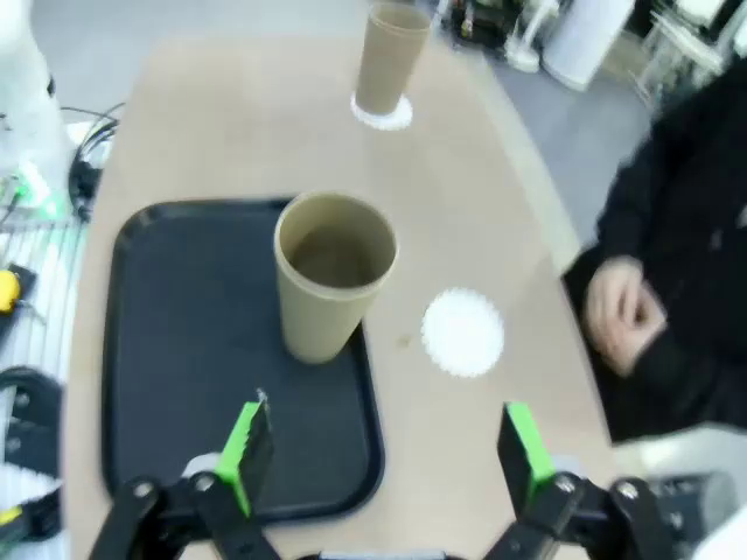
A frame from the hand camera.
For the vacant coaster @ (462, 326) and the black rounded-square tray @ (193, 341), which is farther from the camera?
The vacant coaster
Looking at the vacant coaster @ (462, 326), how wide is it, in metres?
0.100 metres
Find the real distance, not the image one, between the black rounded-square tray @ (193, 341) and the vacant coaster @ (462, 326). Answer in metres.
0.289 metres
